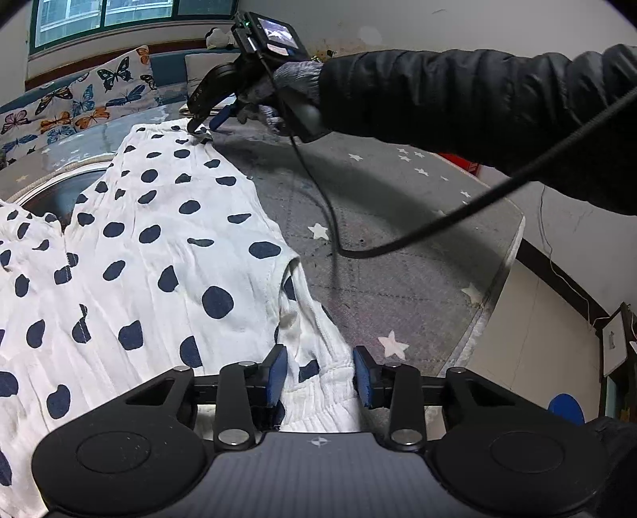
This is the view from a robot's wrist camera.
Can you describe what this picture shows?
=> A black gripper is at a white cloth with dark spots on a grey star-patterned surface, while a person's arm in a black sleeve holds a device with a cable and a small screen, and butterfly-print cushions sit in the background.
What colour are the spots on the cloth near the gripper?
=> Dark navy blue
Is the camera more than 10 cm away from point (396, 101)?
=> Yes.
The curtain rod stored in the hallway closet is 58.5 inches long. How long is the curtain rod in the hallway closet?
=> The curtain rod is 58.5 inches long.
I'd like to know which is nearer the camera: point (347, 352) or the star-patterned bed cover seen at (398, 292).
=> It's point (347, 352).
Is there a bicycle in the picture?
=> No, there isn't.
At what distance from the camera does point (547, 224) appear?
=> I'd estimate 133.0 cm.
How much distance separates the camera from point (275, 251)?
=> It's 21.1 cm away.
